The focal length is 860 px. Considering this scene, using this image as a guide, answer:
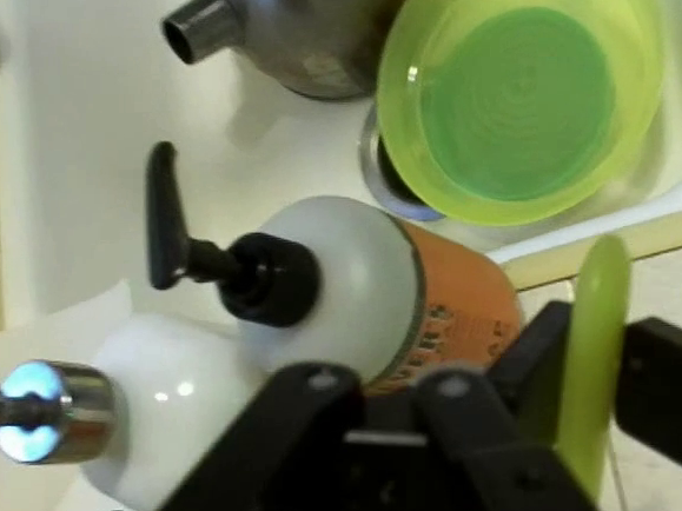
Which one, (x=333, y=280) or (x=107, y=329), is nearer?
(x=333, y=280)

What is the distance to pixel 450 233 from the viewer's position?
590 millimetres

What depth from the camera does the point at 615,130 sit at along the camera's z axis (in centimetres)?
47.8

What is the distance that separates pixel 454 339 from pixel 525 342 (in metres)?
0.170

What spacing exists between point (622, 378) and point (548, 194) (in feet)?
1.169

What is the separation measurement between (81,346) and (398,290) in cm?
27.9

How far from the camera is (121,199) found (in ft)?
2.065

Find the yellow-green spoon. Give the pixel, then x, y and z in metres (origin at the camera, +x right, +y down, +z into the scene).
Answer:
[600, 337], at (0.044, 0.014, 0.143)

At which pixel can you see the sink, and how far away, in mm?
[72,101], 624 mm

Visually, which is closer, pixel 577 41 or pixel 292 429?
pixel 292 429

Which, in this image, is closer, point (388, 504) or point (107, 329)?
point (388, 504)

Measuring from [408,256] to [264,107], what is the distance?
1.411 feet

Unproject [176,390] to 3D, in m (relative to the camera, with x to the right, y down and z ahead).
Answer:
(-0.054, 0.045, 0.294)

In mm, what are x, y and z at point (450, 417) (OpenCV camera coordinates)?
(15, 22, 115)

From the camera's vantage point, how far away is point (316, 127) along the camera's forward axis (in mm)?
664

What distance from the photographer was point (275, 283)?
262mm

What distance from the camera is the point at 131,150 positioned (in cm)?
63.8

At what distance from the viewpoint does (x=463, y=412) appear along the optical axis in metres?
0.117

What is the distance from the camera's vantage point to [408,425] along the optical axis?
11.6 centimetres
